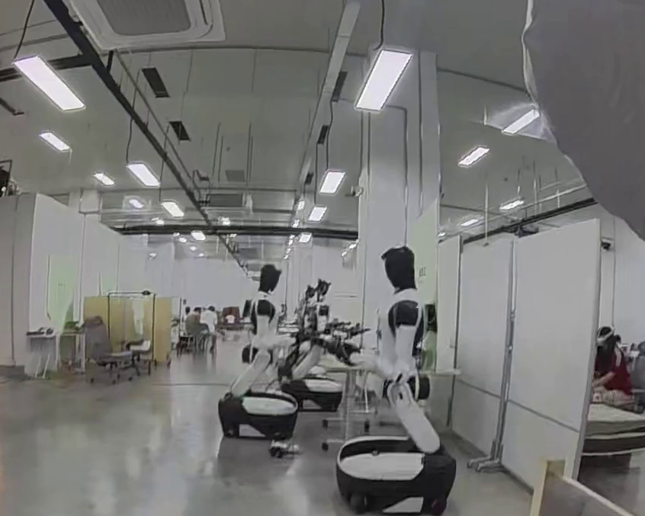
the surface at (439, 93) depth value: 282.0in
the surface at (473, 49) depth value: 240.9in
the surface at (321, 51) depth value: 261.2in
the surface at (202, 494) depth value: 94.8in
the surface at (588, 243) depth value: 89.4in
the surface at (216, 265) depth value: 322.8in
